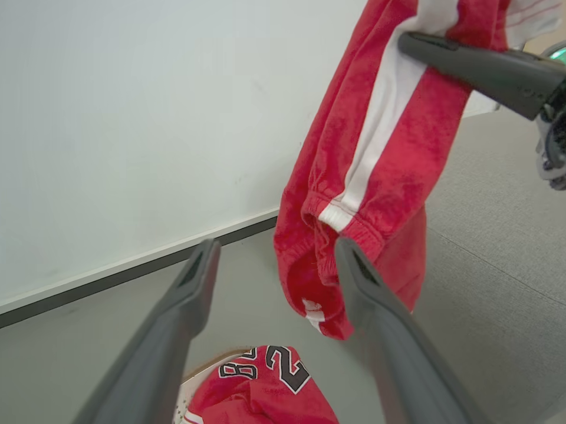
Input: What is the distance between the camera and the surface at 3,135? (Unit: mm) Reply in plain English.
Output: The range from the camera to the surface at 3,135 is 463 millimeters.
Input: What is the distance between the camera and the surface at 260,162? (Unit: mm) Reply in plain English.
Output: The range from the camera to the surface at 260,162 is 813 millimeters.
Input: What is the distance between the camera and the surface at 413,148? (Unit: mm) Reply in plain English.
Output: The range from the camera to the surface at 413,148 is 182 millimeters.
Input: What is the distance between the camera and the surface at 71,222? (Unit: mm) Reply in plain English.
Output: The range from the camera to the surface at 71,222 is 590 millimeters.
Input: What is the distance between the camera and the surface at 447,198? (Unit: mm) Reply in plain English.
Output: The range from the camera to the surface at 447,198 is 472 millimeters.
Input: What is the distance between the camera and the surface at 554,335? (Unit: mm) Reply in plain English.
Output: The range from the camera to the surface at 554,335 is 335 millimeters.
